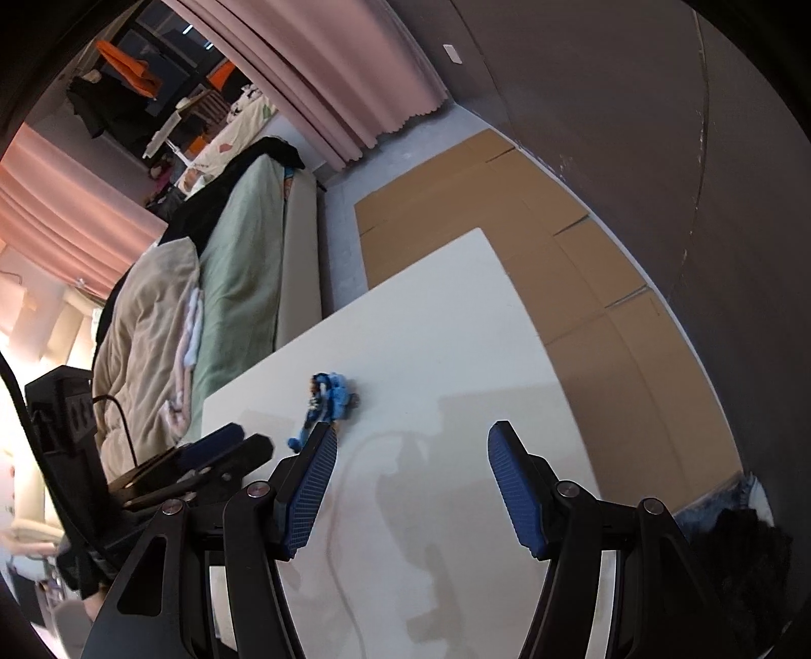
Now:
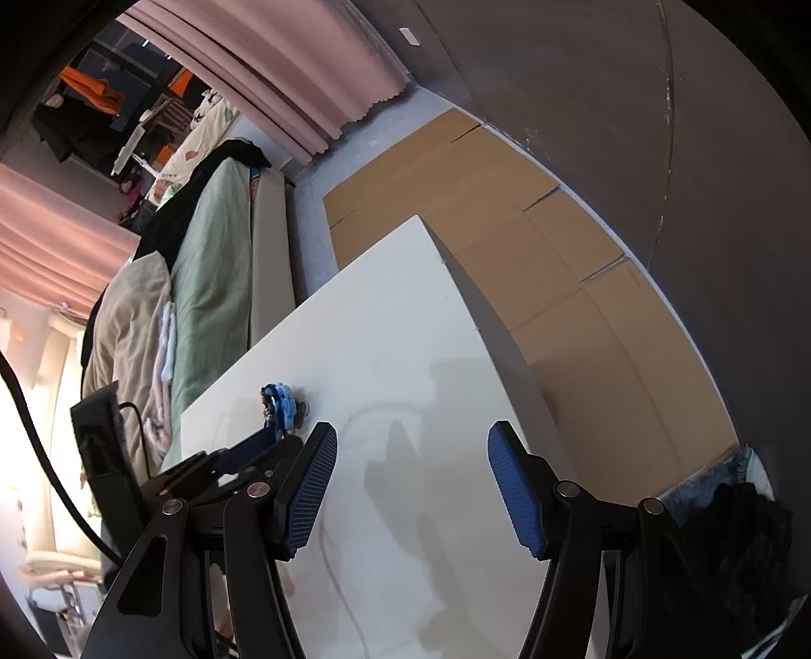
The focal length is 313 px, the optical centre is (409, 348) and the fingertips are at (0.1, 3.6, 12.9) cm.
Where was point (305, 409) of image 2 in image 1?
[356, 401]
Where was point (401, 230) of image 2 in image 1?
[461, 240]
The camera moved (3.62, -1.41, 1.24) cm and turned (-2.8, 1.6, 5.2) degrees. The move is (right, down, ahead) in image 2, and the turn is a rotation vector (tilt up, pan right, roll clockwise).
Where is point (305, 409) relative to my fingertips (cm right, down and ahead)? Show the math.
Same point in image 1: (356, 401)
Lens distortion: too large to triangulate
Estimated depth: about 23.5 cm
Right of the camera: about -8.2 cm
Down from the camera: about 4.8 cm
From the fingertips = (right, down, depth) - fingertips = (-8.2, 4.8, 23.5) - (0.1, 3.6, 12.9) = (-8.3, 1.2, 10.6) cm
If I closed now, would that point be between the fingertips? no
